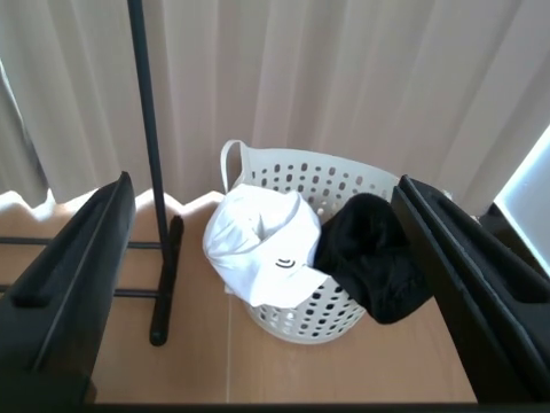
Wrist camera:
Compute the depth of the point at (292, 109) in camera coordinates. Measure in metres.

1.006

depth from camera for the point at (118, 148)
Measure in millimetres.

1015

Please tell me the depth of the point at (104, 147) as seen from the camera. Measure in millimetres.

1012

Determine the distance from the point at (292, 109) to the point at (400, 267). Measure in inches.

21.4

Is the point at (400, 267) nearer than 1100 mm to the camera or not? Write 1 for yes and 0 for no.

1

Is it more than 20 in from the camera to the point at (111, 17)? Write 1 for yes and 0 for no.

1

